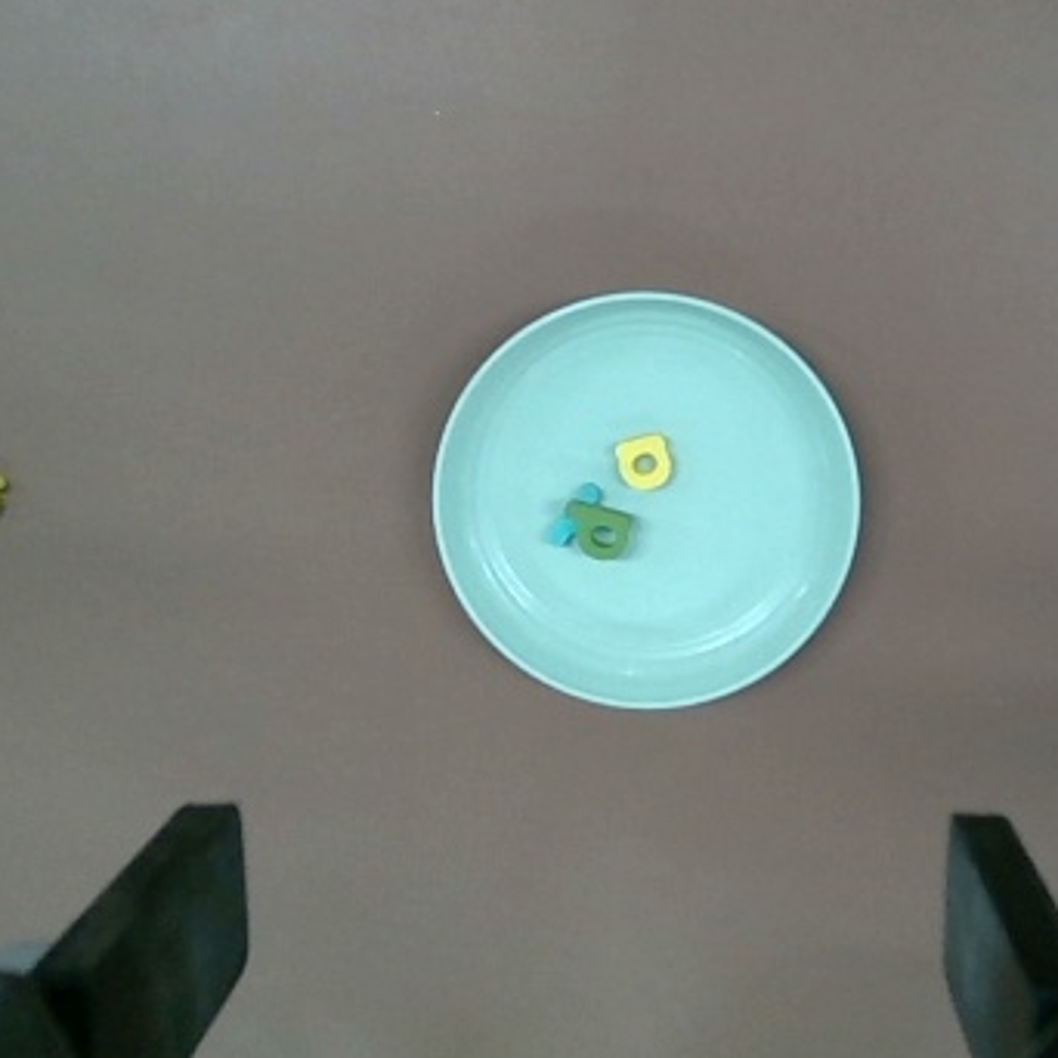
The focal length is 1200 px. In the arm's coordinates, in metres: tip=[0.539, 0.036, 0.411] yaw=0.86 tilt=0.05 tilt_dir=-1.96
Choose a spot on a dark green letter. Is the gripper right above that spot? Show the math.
Dark green letter: pixel (607, 533)
Where the gripper would land: (697, 415)
Gap right in the image ≈ -0.044 m
Gap up in the image ≈ -0.056 m
Image right, in the arm's axes = (cos(yaw), sin(yaw)) = (cos(0.86), sin(0.86)) = (0.652, 0.758)
Image up, in the arm's axes = (-sin(yaw), cos(yaw)) = (-0.758, 0.652)
Move = gap right × image right + gap up × image up = -0.044 × (0.652, 0.758) + (-0.056) × (-0.758, 0.652) = (0.014, -0.070) m
Goal = tip + move = (0.539, 0.036) + (0.014, -0.070) = (0.553, -0.034) m
Length of the move = √(0.014² + (-0.070)²) = 0.071 m
Lined up (within 0.02 m)? 0.071 ≥ 0.02, so no
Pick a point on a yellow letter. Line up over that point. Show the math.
Yellow letter: pixel (641, 462)
Where the gripper would land: (697, 415)
Gap right in the image ≈ -0.027 m
Gap up in the image ≈ -0.022 m
Image right, in the arm's axes = (cos(yaw), sin(yaw)) = (cos(0.86), sin(0.86)) = (0.652, 0.758)
Image up, in the arm's axes = (-sin(yaw), cos(yaw)) = (-0.758, 0.652)
Move = gap right × image right + gap up × image up = -0.027 × (0.652, 0.758) + (-0.022) × (-0.758, 0.652) = (-0.001, -0.035) m
Goal = tip + move = (0.539, 0.036) + (-0.001, -0.035) = (0.538, 0.001) m
Length of the move = √((-0.001)² + (-0.035)²) = 0.035 m
Lined up before moving (within 0.02 m)? 0.035 ≥ 0.02, so no
